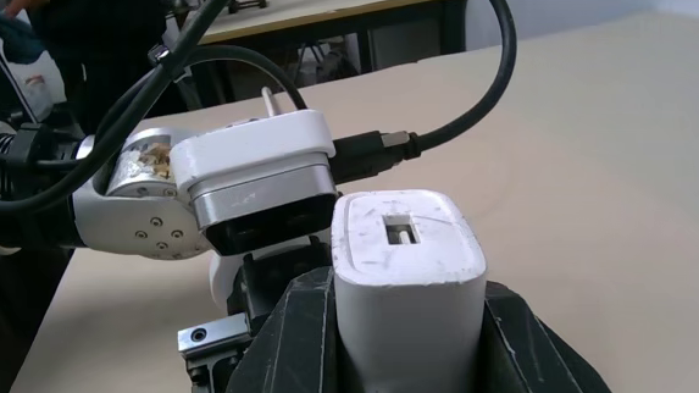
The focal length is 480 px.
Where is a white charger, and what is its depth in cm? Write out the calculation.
Position in the image: (409, 265)
Opposite edges: (345, 351), (477, 343)
Size in pixels = sqrt((477 - 345)**2 + (351 - 343)**2) = 132 px
Physical size ~ 1.9 cm
Distance from the camera = focal length * physical size / size in pixels = 480 * 1.9 / 132 = 6.9 cm
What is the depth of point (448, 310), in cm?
6.6
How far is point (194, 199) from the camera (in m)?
0.140
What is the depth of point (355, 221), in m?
0.079
